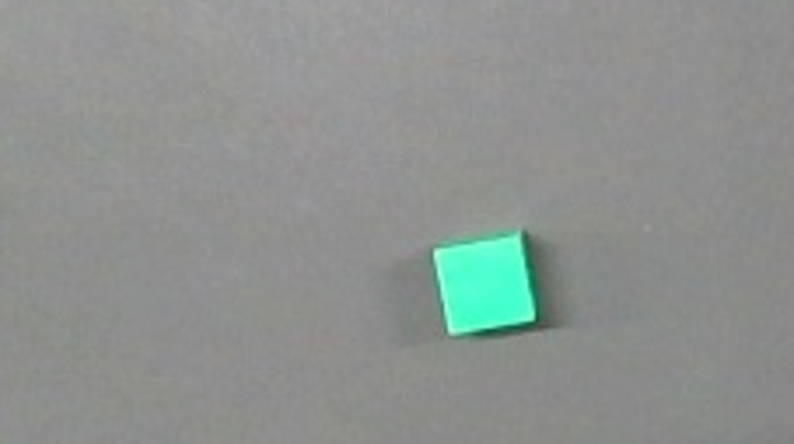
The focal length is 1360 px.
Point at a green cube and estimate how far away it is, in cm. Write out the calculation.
Position in the image: (487, 295)
Edge pixels: (479, 240), (494, 330)
Span in pixels = √((494 - 479)² + (330 - 240)²) = 91 px
Real span ≈ 3.6 cm
Distance from the camera = focal length × real span / span in pixels = 1360 × 3.6 / 91 = 53.8 cm
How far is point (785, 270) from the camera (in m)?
0.57
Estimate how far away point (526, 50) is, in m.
0.55
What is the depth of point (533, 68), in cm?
55.6
